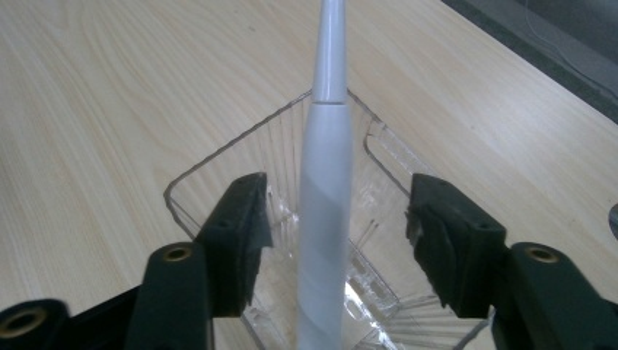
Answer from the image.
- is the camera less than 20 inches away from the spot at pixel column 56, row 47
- Yes
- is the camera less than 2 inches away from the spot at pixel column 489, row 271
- No
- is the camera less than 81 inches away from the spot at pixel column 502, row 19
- Yes
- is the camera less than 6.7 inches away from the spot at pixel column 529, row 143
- No
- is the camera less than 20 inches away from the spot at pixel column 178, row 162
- Yes
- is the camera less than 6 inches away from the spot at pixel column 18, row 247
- No
